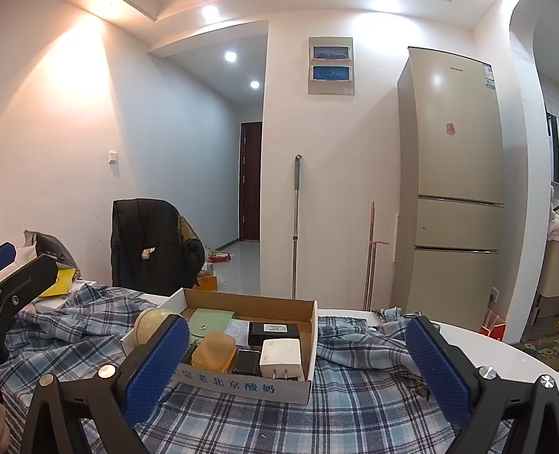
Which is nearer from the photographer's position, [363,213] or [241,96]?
[363,213]

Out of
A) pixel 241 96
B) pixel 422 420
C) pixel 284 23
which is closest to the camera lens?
pixel 422 420

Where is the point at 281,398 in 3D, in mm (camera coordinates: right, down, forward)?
(-1, 181, 229)

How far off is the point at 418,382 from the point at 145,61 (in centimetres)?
290.5

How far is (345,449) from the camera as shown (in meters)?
0.161

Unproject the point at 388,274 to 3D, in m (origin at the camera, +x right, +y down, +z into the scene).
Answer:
(0.743, 0.321, 1.615)

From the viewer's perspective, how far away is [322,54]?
1.544 m

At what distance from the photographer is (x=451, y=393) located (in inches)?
2.16

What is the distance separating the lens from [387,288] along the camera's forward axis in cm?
162.5

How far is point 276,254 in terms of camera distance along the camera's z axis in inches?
70.87

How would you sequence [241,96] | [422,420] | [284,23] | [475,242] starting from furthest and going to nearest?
[241,96]
[284,23]
[475,242]
[422,420]

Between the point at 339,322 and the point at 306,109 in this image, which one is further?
the point at 306,109

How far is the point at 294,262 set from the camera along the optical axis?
5.741 feet

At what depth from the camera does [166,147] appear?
2531 mm

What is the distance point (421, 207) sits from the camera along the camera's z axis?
1.094 m

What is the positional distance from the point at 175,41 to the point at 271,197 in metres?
1.824

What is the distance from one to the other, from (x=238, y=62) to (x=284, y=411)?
3.181 m

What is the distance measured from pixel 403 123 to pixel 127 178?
2220 millimetres

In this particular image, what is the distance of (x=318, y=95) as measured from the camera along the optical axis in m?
1.605

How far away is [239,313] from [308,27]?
6.728 ft

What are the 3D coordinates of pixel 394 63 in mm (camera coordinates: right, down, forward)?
(793, -1192, 1433)

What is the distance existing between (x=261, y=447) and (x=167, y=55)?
297.9 centimetres

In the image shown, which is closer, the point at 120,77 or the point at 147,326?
the point at 147,326
